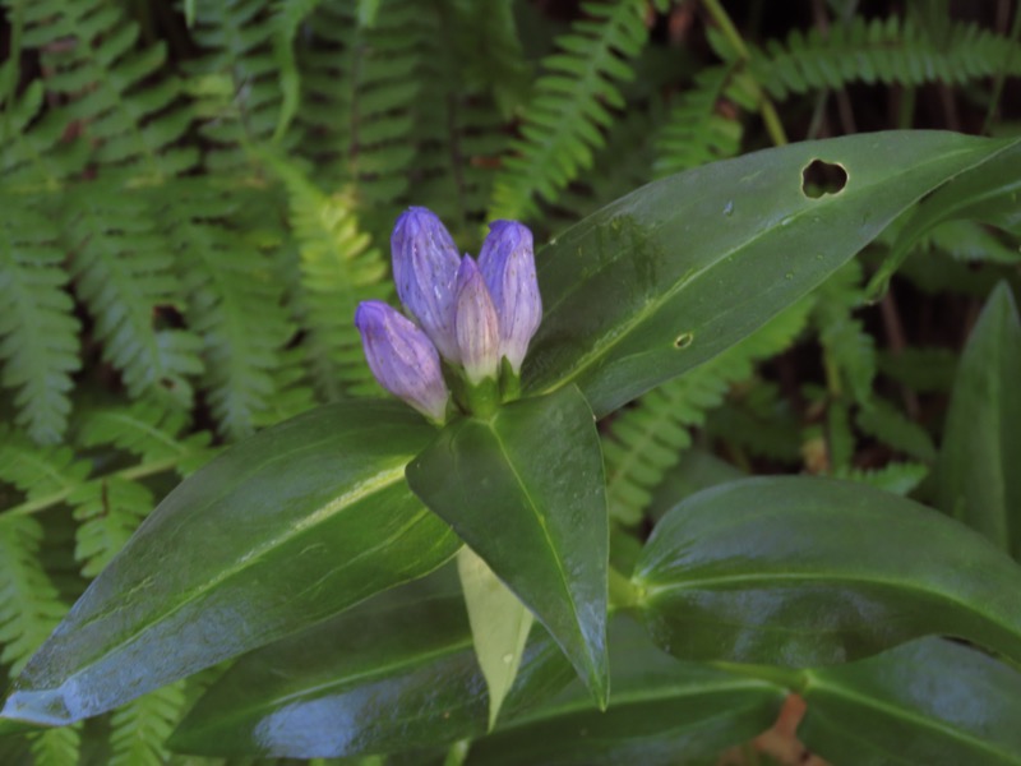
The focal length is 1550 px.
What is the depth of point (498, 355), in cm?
33.4
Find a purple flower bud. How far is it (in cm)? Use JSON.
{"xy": [426, 275], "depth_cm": 33.2}
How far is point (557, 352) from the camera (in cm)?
34.6
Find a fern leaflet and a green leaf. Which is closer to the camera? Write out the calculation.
Fern leaflet: at (227, 301), depth ≈ 46.7 cm
Green leaf: at (532, 513), depth ≈ 30.0 cm
Compare the depths: 30.0 < 46.7
Closer: green leaf
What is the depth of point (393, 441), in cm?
33.6
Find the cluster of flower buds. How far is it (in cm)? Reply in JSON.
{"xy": [454, 317], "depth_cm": 32.5}
